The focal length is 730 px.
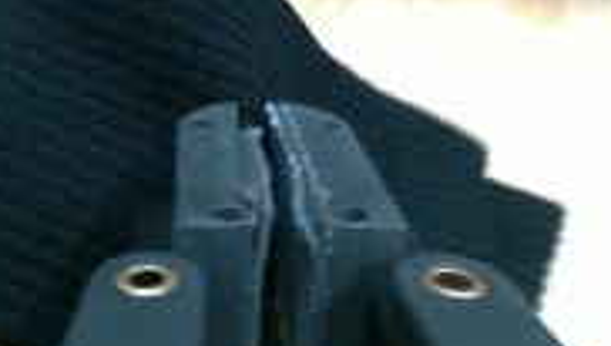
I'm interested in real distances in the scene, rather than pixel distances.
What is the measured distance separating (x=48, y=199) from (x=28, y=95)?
1.7 centimetres

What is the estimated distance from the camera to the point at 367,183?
8.8 centimetres

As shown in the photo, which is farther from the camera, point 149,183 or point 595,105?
point 595,105

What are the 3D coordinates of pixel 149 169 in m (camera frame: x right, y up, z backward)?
(-0.024, 0.001, -0.110)

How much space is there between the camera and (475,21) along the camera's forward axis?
0.185 m

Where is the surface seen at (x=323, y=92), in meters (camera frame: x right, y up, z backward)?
(0.003, 0.015, -0.135)

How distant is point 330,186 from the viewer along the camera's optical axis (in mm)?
87

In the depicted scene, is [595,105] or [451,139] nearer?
[451,139]

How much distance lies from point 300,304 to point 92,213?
37 mm

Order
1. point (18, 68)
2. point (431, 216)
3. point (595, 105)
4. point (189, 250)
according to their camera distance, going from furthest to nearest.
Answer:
1. point (595, 105)
2. point (431, 216)
3. point (18, 68)
4. point (189, 250)

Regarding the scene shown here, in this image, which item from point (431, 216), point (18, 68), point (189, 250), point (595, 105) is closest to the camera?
point (189, 250)

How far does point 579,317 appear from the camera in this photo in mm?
149

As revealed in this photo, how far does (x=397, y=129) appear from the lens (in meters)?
0.146

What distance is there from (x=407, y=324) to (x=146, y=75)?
0.200 ft

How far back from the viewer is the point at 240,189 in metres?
0.085

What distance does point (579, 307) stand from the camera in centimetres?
15.0

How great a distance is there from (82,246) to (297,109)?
0.121 feet

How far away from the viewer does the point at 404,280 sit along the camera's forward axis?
0.074 meters

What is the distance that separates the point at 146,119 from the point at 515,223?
7.3 centimetres

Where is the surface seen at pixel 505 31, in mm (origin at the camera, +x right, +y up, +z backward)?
(48, 35, -186)

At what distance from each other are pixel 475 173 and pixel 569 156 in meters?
0.032

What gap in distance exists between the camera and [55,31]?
11.0 centimetres
